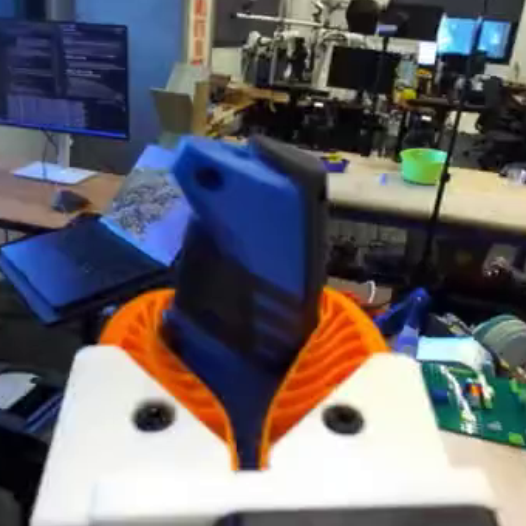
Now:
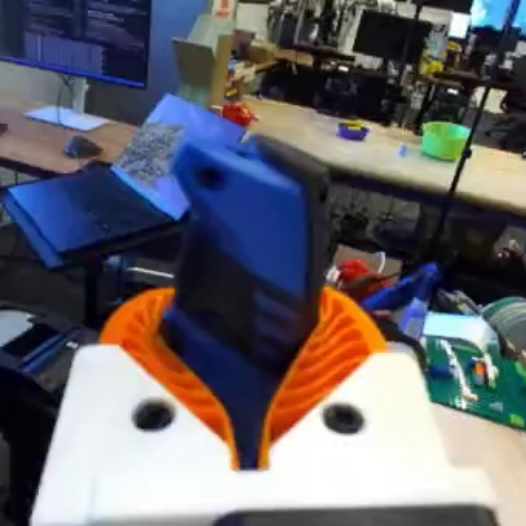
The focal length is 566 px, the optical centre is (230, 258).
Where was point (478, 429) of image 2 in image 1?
[478, 447]
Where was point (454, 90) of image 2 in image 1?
[427, 117]
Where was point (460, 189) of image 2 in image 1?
[443, 211]
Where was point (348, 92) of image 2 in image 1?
[326, 125]
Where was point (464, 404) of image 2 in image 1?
[463, 427]
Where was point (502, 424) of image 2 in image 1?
[501, 444]
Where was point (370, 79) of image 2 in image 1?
[346, 111]
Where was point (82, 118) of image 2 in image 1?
[68, 172]
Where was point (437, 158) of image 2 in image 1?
[417, 183]
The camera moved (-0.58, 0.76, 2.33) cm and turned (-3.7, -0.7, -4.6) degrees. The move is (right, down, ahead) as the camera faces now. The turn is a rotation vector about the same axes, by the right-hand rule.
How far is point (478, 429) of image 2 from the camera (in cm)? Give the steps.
Same point in image 1: (478, 447)
Lens distortion: small
With the camera's turn undone = (478, 447) rotated by (3.7, 0.7, 4.6) degrees = (467, 427)
Parallax in x = 467 - 478 = -11 px
Pixels from centre = 467 - 230 = 237 px
Depth = (focal length * move right - pixels from centre * move ahead) / parallax = (566 * (-0.58) - 237 * 2.33) / (-11) = (-328.28 - 552.21) / (-11) = -880.49 / (-11) = 80.0 cm
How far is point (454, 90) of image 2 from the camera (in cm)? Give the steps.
Same point in image 1: (427, 117)
Lens distortion: small
With the camera's turn undone = (427, 117) rotated by (3.7, 0.7, 4.6) degrees = (451, 94)
Parallax in y = 94 - 90 = 4 px, too small to triangulate
Depth by eye: about 358.0 cm
